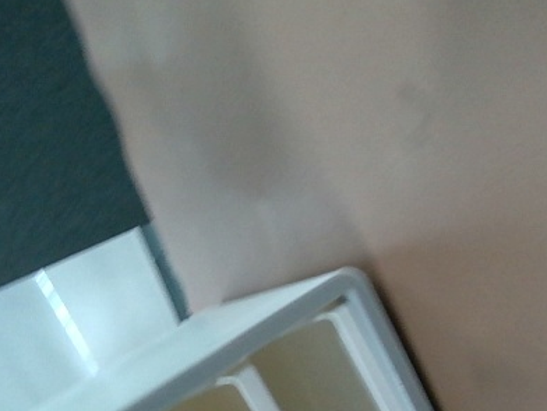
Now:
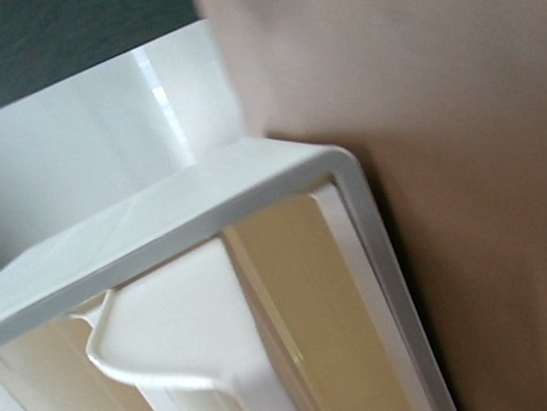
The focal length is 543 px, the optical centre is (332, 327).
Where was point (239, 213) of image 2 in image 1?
[269, 334]
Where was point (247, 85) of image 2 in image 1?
[204, 263]
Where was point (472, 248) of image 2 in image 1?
[506, 318]
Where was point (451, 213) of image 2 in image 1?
[480, 294]
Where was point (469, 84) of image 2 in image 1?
[505, 170]
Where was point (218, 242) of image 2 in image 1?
[252, 363]
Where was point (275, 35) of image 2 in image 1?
[257, 202]
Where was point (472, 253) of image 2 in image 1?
[507, 324]
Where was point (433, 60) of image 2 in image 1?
[463, 164]
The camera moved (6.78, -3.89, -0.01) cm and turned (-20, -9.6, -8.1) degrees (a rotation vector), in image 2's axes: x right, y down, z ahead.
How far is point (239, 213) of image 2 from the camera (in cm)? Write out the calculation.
In image 1: (269, 334)
Lens distortion: small
Corrected for the turn = (269, 334) rotated by (20, 9.6, 8.1) degrees = (374, 135)
Parallax in x = 374 - 239 = 135 px
Pixels from centre = 374 - 332 = 42 px
Depth = (focal length · move right - pixels from centre · move ahead) / parallax = (543 · 6.78 - 42 · (-0.01)) / 135 = (3681.54 - (-0.42)) / 135 = 3681.96 / 135 = 27.3 cm
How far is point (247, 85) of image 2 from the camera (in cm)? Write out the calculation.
In image 1: (204, 263)
Lens distortion: small
Corrected for the turn = (204, 263) rotated by (20, 9.6, 8.1) degrees = (314, 45)
Parallax in x = 314 - 247 = 67 px
Pixels from centre = 314 - 332 = -18 px
Depth = (focal length · move right - pixels from centre · move ahead) / parallax = (543 · 6.78 - (-18) · (-0.01)) / 67 = (3681.54 - 0.18) / 67 = 3681.36 / 67 = 54.9 cm
